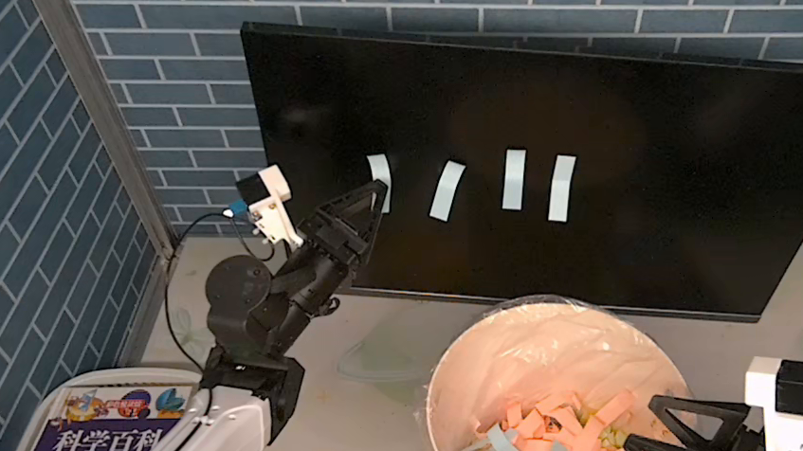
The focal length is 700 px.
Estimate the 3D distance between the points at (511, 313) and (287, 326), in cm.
23.4
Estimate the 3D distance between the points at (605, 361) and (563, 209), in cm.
17.8
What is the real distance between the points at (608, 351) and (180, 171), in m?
0.788
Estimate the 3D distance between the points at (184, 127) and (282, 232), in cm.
49.9
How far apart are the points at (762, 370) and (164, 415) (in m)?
0.701
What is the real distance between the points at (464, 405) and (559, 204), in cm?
25.4
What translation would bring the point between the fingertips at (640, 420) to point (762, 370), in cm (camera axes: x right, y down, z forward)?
7.0, -4.9, -7.6
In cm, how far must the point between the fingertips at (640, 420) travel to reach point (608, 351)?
19.7
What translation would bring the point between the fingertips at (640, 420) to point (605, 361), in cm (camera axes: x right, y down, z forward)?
1.0, -3.0, 20.6
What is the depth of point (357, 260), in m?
0.701
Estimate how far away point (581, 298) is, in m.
0.752
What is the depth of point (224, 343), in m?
0.626
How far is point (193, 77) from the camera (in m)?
1.017
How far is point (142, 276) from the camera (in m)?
1.202
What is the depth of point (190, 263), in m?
1.215
